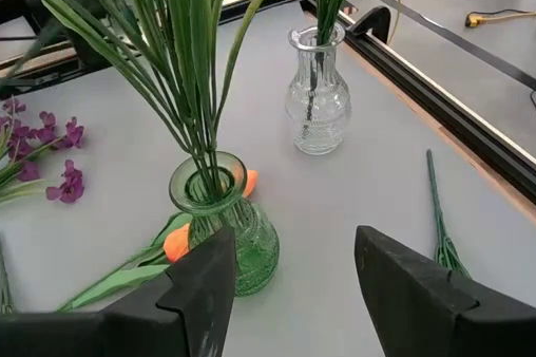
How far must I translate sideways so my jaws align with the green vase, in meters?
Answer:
Left by 0.035 meters
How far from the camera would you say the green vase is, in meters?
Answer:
0.221 meters
